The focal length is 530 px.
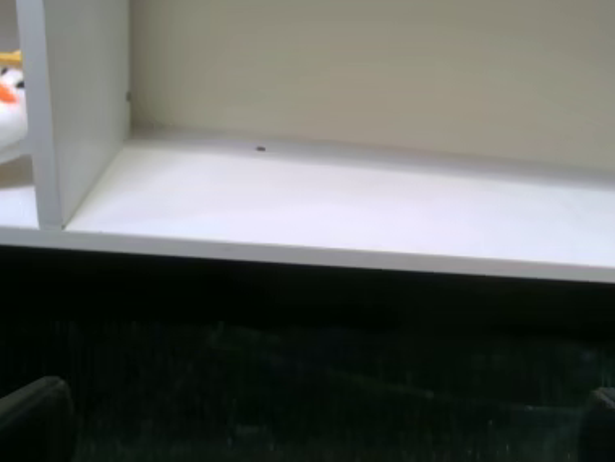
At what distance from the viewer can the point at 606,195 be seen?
457mm

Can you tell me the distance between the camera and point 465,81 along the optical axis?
0.473 metres

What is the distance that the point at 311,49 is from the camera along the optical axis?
1.491 ft

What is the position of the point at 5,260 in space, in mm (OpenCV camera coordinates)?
(-246, 24, 441)

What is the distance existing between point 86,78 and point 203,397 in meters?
0.207

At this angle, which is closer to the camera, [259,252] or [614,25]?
[259,252]

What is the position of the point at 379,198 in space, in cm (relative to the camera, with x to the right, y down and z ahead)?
(5.4, -2.4, 39.1)

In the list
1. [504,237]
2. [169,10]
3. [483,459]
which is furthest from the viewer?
[169,10]

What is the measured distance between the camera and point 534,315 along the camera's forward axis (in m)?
0.446

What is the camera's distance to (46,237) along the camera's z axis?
0.989 ft

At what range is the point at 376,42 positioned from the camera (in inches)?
17.89

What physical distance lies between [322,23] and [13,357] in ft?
1.113

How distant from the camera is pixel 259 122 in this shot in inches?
19.07

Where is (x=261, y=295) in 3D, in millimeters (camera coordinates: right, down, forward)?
(-37, 52, 431)

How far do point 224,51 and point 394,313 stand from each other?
0.860ft

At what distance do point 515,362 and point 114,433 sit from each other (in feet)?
0.907

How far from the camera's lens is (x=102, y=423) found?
11.86 inches

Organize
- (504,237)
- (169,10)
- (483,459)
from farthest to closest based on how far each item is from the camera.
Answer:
(169,10) > (504,237) > (483,459)

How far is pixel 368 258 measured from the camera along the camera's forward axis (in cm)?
31.6

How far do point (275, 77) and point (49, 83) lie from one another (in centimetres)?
22.9

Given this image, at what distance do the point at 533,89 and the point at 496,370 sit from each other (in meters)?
0.261

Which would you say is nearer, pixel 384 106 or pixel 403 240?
pixel 403 240

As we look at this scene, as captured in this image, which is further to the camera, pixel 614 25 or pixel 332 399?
pixel 614 25
